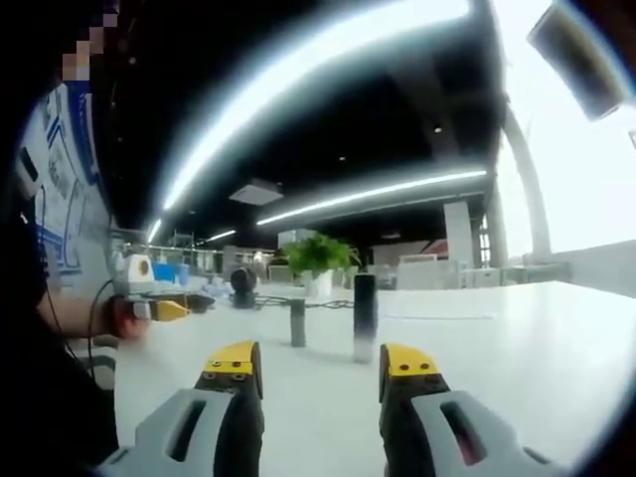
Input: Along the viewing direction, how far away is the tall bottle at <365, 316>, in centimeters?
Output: 26.1 centimeters
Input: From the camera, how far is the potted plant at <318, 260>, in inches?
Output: 38.8 inches
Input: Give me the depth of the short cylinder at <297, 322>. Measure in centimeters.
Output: 32.9 centimeters
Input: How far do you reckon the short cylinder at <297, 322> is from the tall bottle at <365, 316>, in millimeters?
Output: 124 millimeters
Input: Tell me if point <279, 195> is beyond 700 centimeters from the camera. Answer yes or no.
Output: no
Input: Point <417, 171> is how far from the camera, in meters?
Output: 3.378 meters
